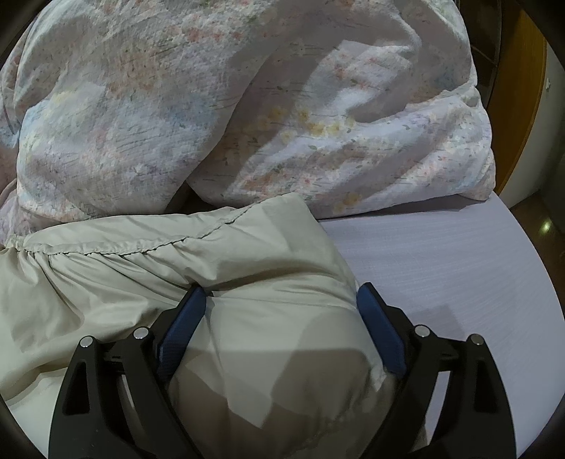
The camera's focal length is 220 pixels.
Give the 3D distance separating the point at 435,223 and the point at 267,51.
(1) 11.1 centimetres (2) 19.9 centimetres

2

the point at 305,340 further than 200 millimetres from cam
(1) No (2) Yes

1

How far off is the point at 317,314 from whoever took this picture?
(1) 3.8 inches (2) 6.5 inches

1

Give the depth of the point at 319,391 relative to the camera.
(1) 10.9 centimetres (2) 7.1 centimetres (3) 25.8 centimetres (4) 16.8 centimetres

2

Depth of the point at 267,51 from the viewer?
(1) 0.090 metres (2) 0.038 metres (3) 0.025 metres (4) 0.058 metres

1

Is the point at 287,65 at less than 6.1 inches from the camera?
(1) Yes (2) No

1

